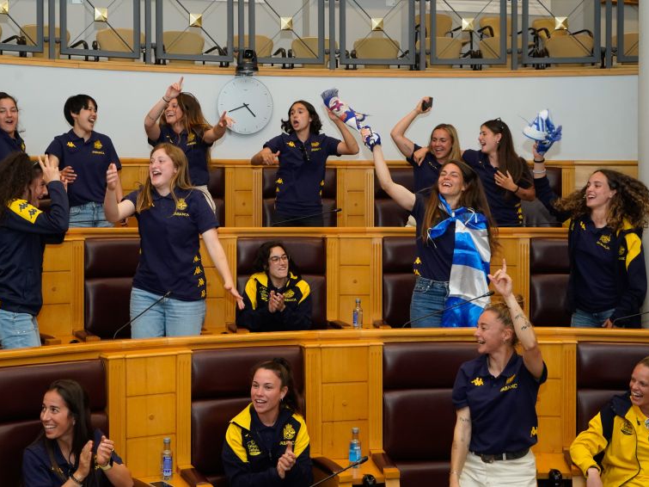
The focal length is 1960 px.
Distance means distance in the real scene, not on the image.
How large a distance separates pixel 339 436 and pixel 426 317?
3.19ft

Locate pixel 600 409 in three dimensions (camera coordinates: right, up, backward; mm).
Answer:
(1126, -675, -7982)

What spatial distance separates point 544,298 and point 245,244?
1699 millimetres

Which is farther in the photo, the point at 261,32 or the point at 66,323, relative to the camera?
the point at 261,32

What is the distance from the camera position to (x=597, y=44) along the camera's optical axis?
50.6 feet

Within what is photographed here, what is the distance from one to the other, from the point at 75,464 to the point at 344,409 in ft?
5.49

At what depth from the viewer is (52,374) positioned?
22.6 feet

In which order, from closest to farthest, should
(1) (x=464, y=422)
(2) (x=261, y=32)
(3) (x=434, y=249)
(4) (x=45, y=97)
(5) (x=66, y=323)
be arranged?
(1) (x=464, y=422) < (3) (x=434, y=249) < (5) (x=66, y=323) < (4) (x=45, y=97) < (2) (x=261, y=32)

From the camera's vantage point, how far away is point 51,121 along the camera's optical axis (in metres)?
14.5

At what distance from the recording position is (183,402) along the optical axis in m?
7.47

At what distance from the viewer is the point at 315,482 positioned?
7.34 m

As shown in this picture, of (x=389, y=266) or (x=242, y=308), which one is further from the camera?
(x=389, y=266)

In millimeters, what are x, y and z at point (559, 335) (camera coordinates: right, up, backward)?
(980, -382, -8173)

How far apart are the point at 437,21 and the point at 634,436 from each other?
10.5 meters

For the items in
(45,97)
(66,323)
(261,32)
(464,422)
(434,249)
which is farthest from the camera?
(261,32)

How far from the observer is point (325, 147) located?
11734 millimetres

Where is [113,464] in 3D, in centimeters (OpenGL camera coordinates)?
(-70, -74, -654)

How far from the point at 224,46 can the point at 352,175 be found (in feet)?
12.2

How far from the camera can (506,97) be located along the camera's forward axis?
1529 cm

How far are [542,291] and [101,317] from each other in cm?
247

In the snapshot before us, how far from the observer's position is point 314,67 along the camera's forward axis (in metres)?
15.9

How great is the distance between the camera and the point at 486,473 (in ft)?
22.6

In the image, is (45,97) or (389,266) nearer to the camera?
(389,266)
